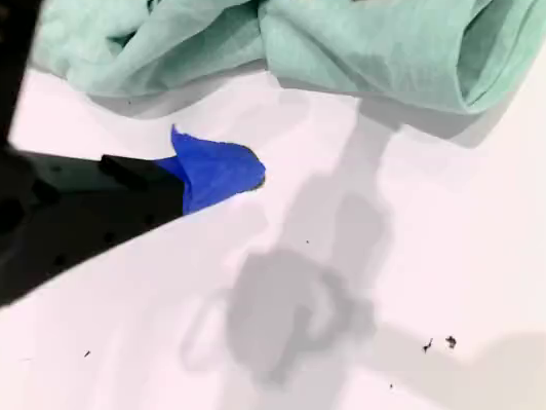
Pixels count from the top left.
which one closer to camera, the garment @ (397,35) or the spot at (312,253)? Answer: garment @ (397,35)
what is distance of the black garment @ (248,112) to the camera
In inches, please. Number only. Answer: no black garment in view
